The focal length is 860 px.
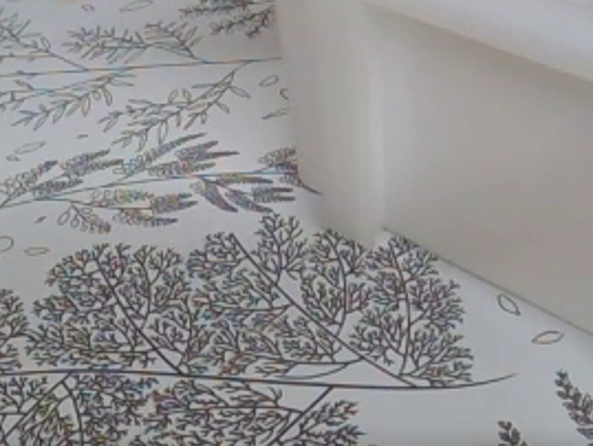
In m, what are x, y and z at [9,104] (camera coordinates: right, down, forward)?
(-0.092, -0.038, 0.276)

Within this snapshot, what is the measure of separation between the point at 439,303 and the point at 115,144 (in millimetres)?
111

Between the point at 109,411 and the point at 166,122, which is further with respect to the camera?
the point at 166,122

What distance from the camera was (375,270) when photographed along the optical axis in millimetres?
213

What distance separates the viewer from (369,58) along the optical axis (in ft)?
0.58

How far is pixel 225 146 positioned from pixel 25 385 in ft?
0.30

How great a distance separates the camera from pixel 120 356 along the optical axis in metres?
0.20

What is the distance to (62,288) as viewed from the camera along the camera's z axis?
218 mm

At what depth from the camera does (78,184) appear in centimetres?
24.6

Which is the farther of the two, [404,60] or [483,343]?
[483,343]

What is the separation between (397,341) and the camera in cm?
19.7

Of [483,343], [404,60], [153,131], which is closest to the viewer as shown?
[404,60]

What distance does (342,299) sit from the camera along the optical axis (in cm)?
20.7

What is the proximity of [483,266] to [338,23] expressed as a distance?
68 mm

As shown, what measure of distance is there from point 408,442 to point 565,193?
0.195 ft

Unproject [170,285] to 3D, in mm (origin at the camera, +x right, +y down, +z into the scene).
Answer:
(-32, 16, 215)

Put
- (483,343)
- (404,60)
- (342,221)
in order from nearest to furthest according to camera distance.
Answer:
1. (404,60)
2. (483,343)
3. (342,221)

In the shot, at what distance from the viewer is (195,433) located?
0.18m

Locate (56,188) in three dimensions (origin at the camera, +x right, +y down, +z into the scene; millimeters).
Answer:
(-69, -10, 246)

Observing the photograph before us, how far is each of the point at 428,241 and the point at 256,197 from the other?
0.162 feet

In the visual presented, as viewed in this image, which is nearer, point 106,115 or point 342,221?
point 342,221

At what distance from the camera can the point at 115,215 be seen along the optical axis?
0.23 m
